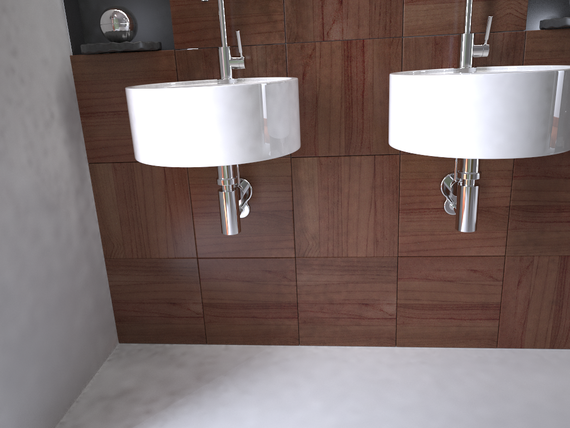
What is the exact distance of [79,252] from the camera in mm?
1465

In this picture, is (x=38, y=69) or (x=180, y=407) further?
(x=180, y=407)

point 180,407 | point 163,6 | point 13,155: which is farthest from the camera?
point 163,6

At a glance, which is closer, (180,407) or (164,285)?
(180,407)

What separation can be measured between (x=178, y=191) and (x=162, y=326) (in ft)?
1.59

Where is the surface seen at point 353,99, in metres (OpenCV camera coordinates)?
(0.19, -0.32, 1.39)

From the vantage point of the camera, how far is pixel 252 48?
137cm

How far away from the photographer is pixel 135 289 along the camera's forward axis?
5.38ft

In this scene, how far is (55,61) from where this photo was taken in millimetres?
1359

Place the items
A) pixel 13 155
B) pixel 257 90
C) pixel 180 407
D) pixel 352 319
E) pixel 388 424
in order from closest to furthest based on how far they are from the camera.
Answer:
pixel 257 90 → pixel 13 155 → pixel 388 424 → pixel 180 407 → pixel 352 319

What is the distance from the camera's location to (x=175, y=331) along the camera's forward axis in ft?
5.50

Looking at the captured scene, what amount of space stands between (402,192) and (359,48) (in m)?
0.43

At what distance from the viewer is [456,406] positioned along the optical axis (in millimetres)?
1329

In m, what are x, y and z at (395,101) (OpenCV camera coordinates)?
(0.25, -0.26, 1.12)

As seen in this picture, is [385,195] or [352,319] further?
[352,319]

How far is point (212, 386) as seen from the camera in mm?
1463

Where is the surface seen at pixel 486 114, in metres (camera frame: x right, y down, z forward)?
(0.40, -0.20, 0.97)

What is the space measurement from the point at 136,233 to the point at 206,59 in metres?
0.59

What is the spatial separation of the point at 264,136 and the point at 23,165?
0.61 meters

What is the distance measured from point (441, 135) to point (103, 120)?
0.98m

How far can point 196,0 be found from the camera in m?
1.35

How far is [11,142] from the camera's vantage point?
1169 millimetres

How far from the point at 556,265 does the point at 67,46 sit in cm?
157
